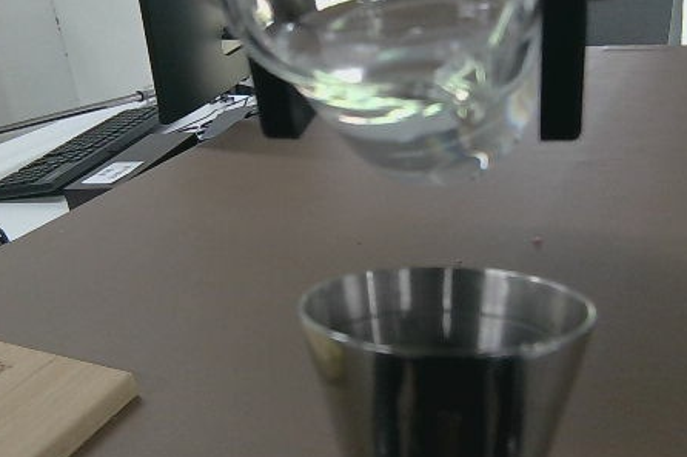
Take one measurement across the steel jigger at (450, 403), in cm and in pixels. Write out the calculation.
Physical span ≈ 3.7 cm
Opposite edges: (327, 403), (566, 403)
Apparent span = 566 - 327 = 239 px
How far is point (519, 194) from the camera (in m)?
0.67
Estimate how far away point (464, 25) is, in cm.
10.4
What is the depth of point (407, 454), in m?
0.10
